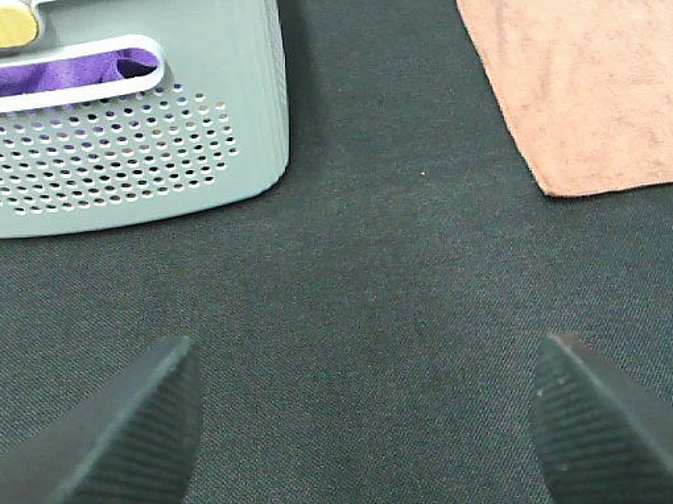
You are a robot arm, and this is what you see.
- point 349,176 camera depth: 483 millimeters
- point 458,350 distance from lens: 392 millimeters
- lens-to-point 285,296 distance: 425 millimeters
